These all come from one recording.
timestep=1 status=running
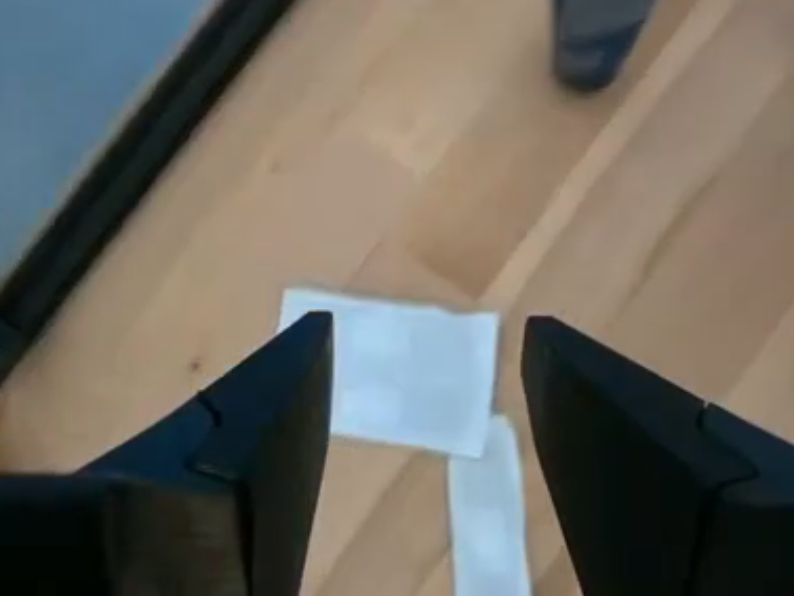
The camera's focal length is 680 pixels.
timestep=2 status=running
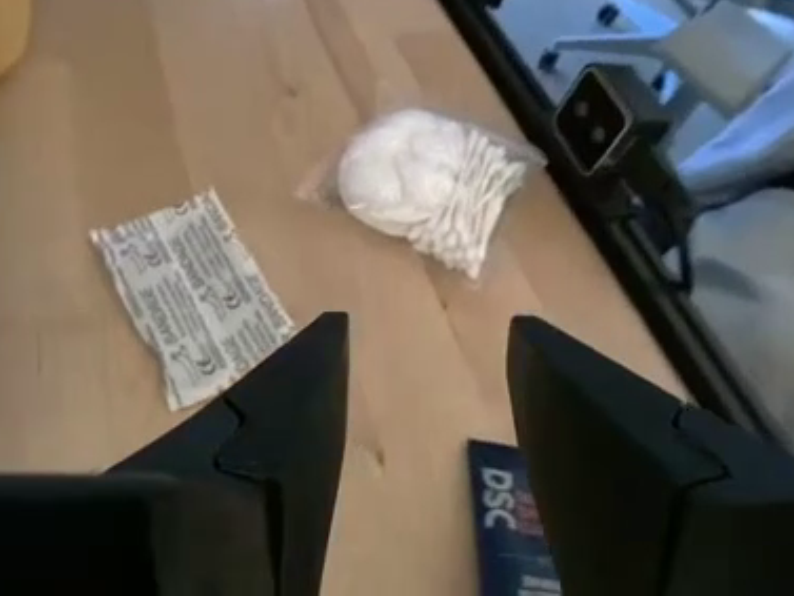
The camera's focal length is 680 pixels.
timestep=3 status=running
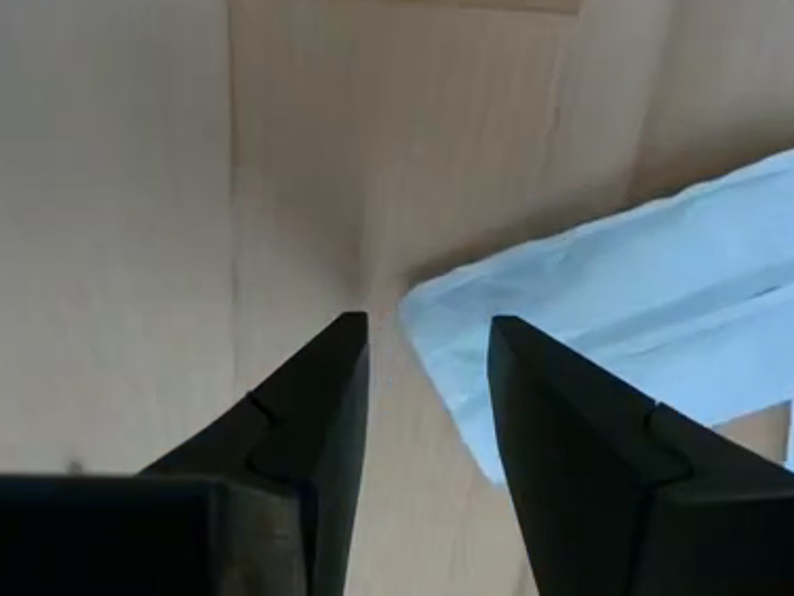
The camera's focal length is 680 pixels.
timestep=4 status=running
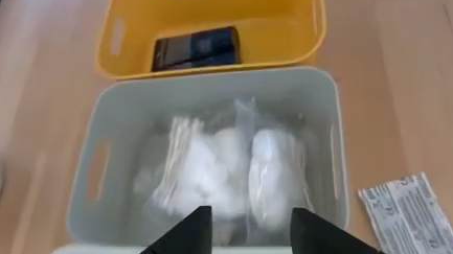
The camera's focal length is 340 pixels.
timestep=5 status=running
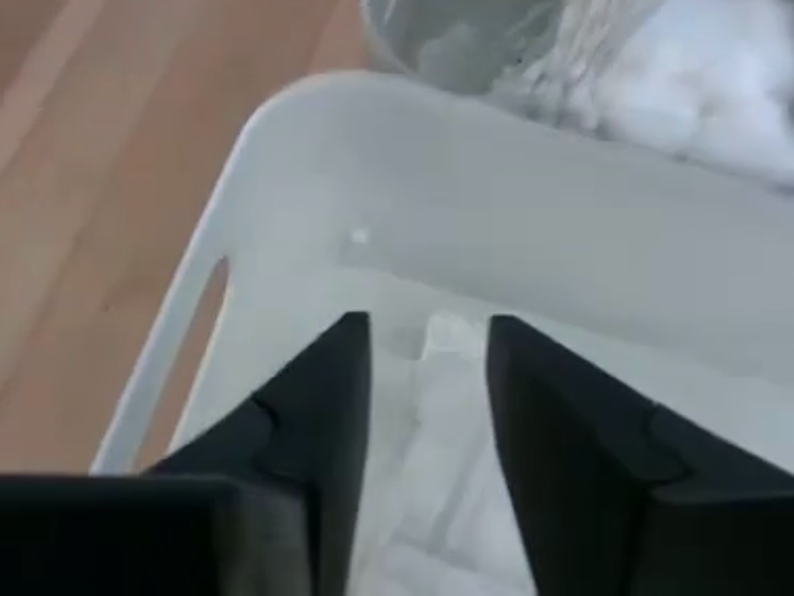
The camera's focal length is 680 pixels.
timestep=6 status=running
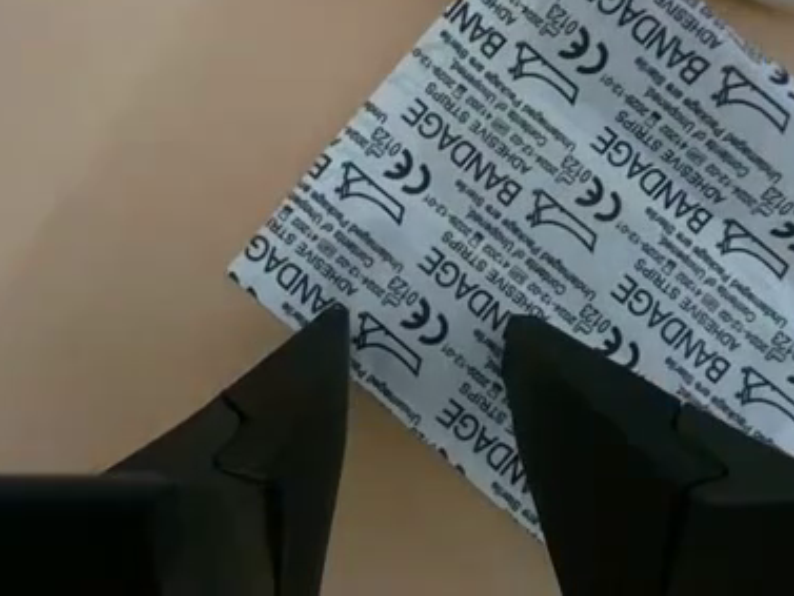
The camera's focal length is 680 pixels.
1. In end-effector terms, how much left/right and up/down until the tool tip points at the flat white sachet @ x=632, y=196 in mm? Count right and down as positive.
[31, -24]
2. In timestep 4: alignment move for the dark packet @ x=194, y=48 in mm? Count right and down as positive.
[-39, -46]
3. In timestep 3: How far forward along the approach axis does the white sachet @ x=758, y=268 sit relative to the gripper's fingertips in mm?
5
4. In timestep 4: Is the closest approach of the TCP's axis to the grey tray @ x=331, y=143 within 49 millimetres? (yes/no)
No.
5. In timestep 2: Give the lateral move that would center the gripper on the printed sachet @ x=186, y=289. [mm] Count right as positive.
-83
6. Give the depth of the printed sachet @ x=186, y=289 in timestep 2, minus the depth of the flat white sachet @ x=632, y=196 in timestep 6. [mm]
175
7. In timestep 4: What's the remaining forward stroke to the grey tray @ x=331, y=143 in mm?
146
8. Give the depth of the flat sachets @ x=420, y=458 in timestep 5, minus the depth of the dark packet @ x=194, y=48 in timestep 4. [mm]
-189
